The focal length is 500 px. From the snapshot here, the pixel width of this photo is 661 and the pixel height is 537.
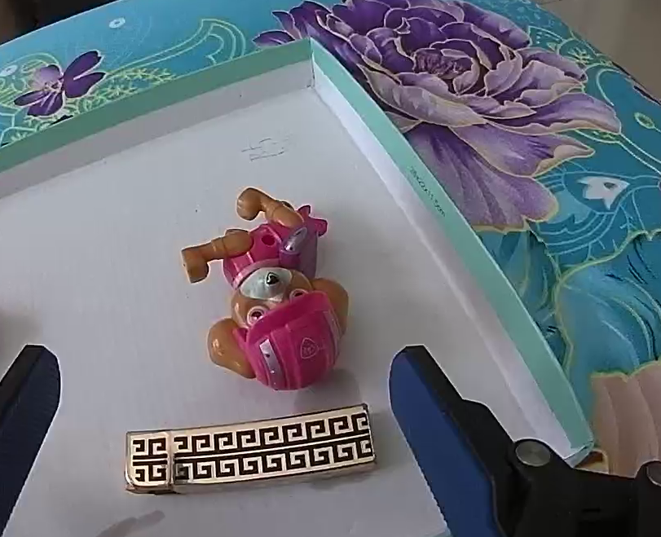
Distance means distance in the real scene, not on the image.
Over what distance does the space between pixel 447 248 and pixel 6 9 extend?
121.8 centimetres

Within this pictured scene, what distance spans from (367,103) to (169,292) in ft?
0.393

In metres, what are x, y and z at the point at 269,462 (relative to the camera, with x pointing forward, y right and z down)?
(0.146, -0.017, 0.060)

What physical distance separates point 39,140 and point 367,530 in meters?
0.232

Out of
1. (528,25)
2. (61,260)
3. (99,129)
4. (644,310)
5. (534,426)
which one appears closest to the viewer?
(534,426)

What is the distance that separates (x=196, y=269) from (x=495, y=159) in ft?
0.491

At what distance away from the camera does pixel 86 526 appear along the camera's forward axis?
145 millimetres

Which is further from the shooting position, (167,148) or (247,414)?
(167,148)

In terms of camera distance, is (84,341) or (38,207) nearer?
(84,341)

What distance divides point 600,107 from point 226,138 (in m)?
0.213

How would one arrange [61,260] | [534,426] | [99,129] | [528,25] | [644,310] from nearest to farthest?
[534,426] < [644,310] < [61,260] < [99,129] < [528,25]

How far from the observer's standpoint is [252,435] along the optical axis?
0.150 metres

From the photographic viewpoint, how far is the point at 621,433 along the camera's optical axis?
6.12 inches

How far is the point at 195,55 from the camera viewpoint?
0.934 feet

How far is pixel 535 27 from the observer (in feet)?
0.973

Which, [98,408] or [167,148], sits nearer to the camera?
[98,408]

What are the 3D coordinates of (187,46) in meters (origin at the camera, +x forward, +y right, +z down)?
(0.290, -0.088, -0.144)

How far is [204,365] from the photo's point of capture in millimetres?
180

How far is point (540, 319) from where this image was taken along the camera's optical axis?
7.36 inches

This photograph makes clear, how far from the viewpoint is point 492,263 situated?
167mm

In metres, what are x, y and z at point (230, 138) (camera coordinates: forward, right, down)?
(0.245, -0.050, -0.066)

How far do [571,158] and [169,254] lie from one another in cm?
19.9

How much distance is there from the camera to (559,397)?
14.5cm
